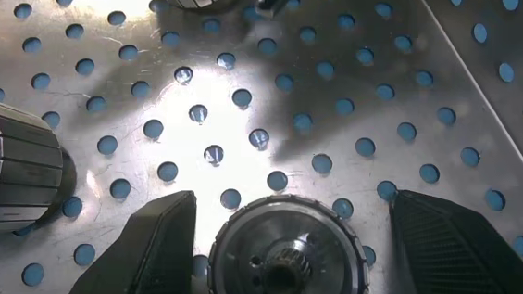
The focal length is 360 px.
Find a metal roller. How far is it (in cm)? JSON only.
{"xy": [11, 159], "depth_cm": 8.6}
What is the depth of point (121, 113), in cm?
11.6
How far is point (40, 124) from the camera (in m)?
0.102
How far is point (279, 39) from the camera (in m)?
0.122
